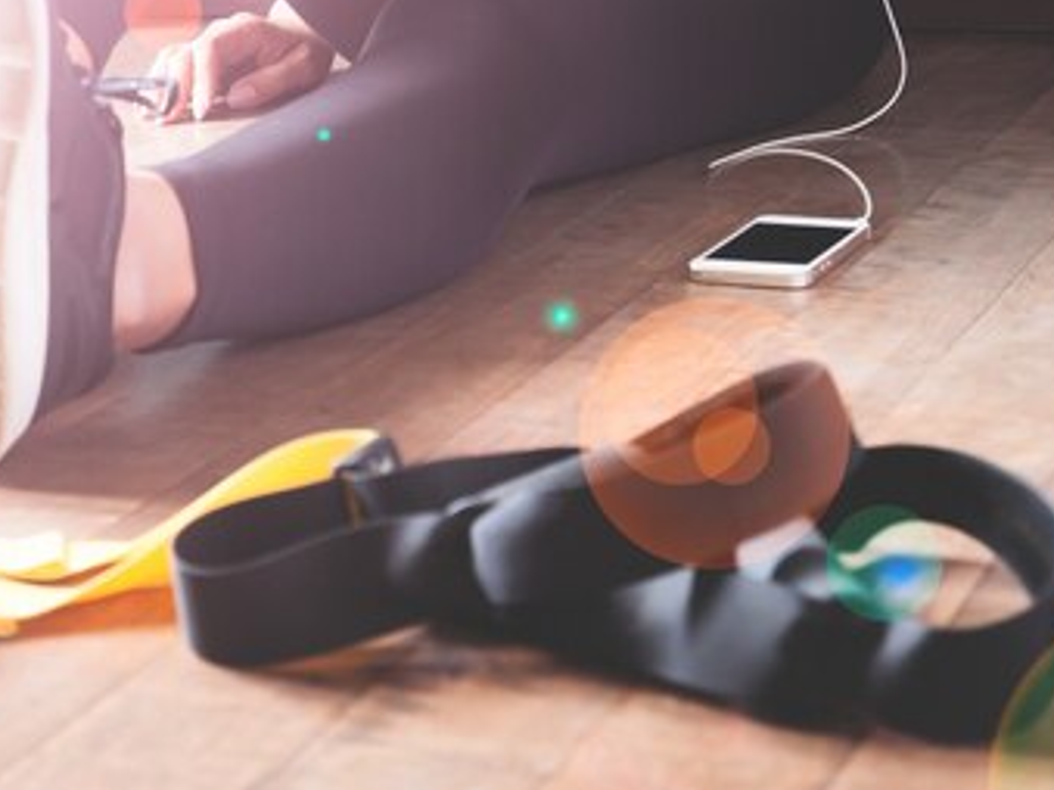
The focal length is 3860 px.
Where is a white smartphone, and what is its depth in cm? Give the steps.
Location: (781, 250)
Opposite edges: (691, 269), (865, 234)
Span in the image = sqrt((865 - 691)^2 + (269 - 234)^2) = 177 px
Actual span: about 8.9 cm
Distance from the camera = focal length * actual span / span in the image = 3860 * 8.9 / 177 = 194.1 cm
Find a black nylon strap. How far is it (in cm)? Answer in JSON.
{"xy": [623, 589], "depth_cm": 135.7}
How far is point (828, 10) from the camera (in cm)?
215.0
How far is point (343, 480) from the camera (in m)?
1.441
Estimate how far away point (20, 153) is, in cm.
150.8
